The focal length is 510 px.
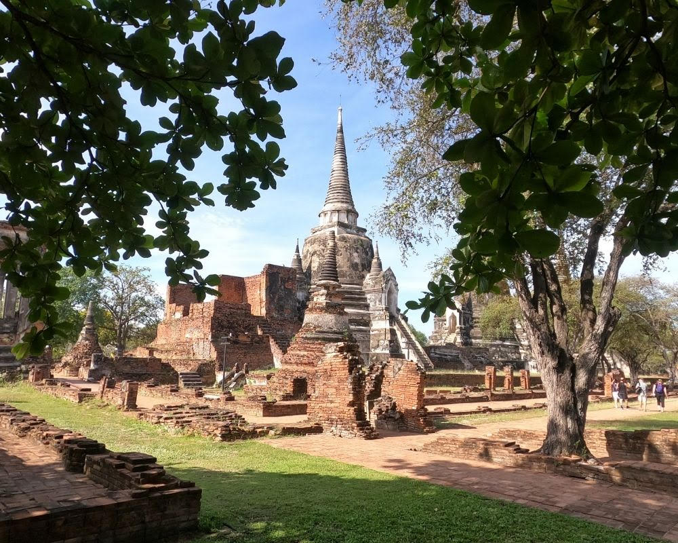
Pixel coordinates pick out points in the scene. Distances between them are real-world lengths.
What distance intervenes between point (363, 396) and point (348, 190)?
25.9 metres

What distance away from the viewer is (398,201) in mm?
9969

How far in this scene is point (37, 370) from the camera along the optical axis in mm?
18969

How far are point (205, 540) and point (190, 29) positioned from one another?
11.9ft

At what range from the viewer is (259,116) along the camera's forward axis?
2350 mm

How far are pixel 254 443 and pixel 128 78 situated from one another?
25.2 ft

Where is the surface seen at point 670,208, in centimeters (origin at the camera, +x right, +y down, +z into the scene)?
(562, -107, 862)

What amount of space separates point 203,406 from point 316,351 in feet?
19.3

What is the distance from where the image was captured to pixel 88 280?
1283 inches

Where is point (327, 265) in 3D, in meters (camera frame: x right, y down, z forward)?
(-0.43, -0.22, 19.67)

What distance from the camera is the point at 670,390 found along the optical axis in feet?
95.8

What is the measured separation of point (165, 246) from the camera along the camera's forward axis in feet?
11.2

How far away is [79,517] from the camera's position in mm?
3699

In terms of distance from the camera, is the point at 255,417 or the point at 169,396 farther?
the point at 169,396

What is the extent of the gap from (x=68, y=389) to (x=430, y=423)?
11.0 m

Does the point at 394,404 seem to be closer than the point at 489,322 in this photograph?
Yes

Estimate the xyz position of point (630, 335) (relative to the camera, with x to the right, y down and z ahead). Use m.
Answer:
(16.31, 3.59, 28.52)

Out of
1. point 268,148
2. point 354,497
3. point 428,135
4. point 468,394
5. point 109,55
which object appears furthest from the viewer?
point 468,394

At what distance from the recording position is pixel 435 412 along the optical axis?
1441 centimetres

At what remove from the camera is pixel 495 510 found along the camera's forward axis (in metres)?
5.02

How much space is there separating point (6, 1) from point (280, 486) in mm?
5174

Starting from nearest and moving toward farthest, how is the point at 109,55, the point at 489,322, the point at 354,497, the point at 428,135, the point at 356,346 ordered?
the point at 109,55 < the point at 354,497 < the point at 428,135 < the point at 356,346 < the point at 489,322

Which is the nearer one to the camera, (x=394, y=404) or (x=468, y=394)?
(x=394, y=404)
